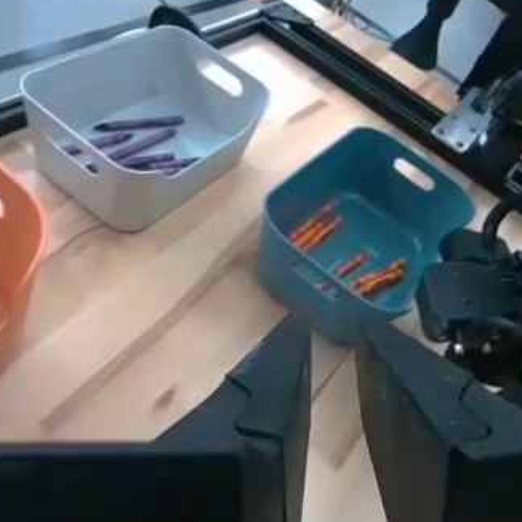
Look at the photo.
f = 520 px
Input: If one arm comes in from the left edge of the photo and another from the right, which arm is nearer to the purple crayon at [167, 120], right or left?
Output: left
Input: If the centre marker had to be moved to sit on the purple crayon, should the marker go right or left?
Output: left
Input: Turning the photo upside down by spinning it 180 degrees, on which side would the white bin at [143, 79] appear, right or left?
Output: right
